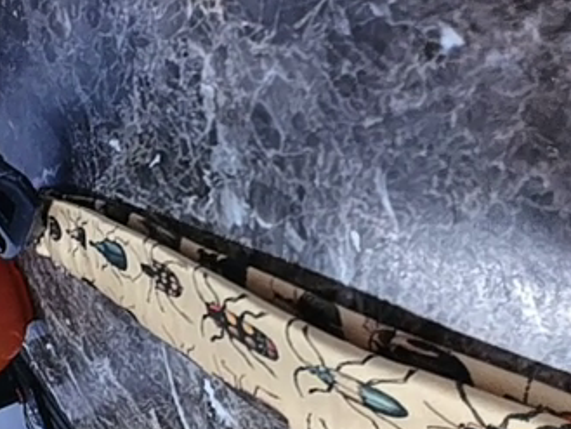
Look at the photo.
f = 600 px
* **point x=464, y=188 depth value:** 9 cm
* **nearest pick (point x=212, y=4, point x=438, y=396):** point x=438, y=396
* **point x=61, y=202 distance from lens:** 23 cm
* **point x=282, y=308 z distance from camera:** 14 cm
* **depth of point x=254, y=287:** 14 cm
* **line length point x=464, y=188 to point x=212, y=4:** 7 cm
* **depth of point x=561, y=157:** 8 cm
